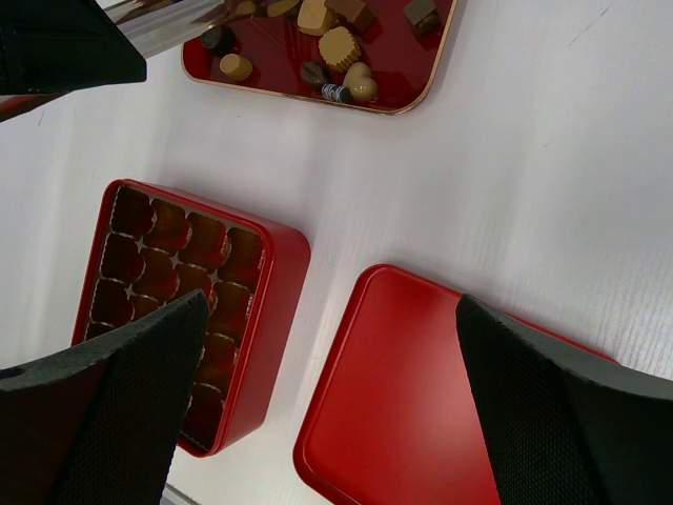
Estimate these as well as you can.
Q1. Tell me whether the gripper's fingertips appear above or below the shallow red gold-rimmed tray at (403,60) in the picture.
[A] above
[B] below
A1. B

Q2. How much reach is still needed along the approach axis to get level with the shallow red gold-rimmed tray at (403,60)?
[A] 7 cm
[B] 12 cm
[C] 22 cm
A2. C

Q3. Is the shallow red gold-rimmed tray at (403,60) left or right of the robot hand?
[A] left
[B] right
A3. B

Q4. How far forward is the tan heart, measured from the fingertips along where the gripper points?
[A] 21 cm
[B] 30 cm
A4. A

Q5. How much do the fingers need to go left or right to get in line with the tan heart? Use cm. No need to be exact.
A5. Right: 2 cm.

